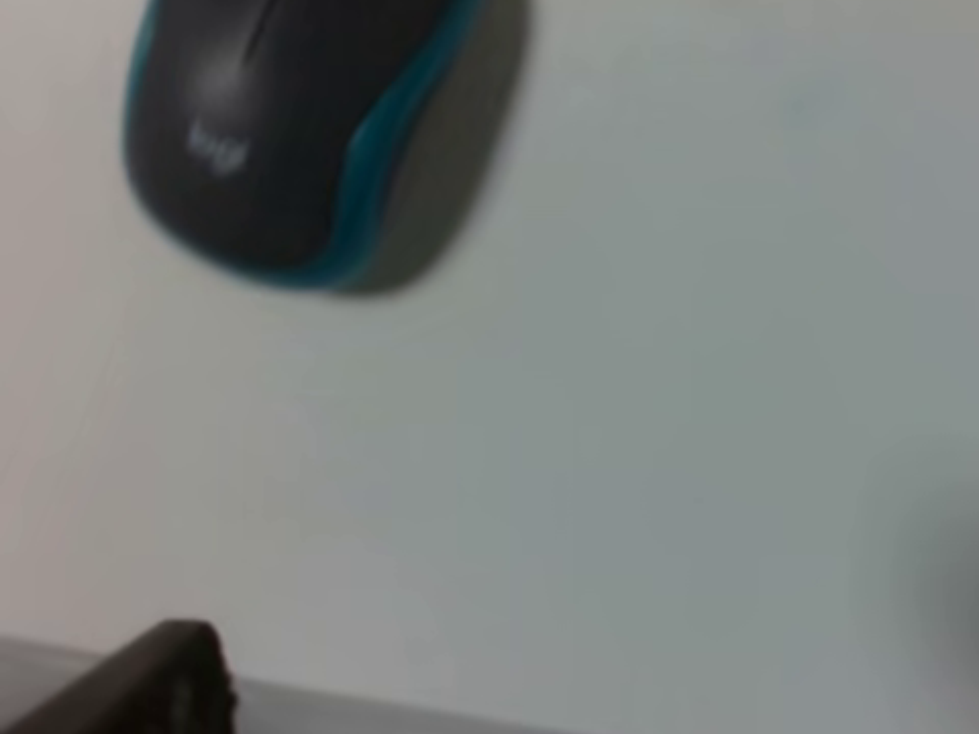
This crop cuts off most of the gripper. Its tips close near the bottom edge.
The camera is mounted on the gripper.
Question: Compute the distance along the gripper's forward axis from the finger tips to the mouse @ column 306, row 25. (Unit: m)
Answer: The mouse @ column 306, row 25: 0.144 m.

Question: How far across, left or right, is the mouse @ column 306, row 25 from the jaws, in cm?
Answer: Looks like 6.3 cm to the left.

